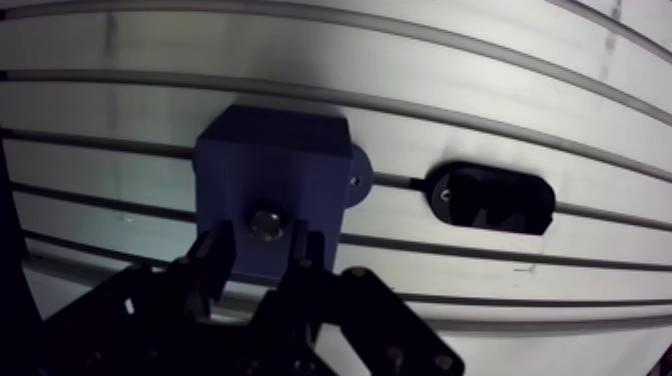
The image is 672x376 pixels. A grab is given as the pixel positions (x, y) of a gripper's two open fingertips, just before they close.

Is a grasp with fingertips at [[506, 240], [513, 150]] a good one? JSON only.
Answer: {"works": true}

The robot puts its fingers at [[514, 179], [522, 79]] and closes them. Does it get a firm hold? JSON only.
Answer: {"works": false, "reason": "finger_hits_object"}

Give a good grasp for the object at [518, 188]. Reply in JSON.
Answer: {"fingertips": [[496, 237], [498, 148]]}

